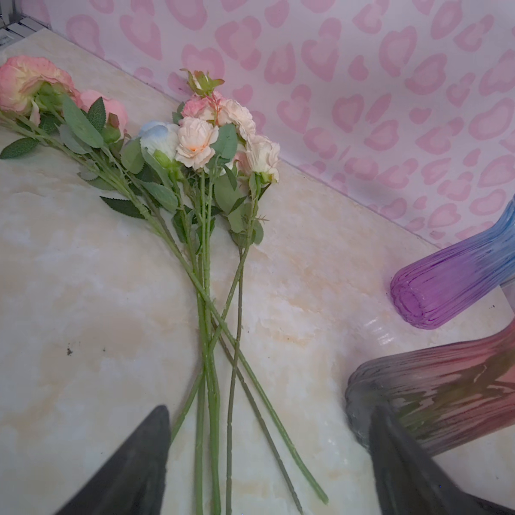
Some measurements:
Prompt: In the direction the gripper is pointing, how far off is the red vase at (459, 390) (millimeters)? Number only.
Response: 111

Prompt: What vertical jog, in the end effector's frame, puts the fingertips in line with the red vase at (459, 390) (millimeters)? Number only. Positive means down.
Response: +121

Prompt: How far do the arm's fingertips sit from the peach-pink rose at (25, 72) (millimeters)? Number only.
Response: 395

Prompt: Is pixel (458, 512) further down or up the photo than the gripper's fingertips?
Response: down

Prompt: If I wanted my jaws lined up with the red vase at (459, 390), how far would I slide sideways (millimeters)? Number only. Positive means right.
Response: +169

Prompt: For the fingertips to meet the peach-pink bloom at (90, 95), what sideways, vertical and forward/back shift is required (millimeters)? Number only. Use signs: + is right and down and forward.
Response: -204, -95, +327

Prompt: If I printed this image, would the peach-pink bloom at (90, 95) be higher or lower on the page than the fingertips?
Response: higher

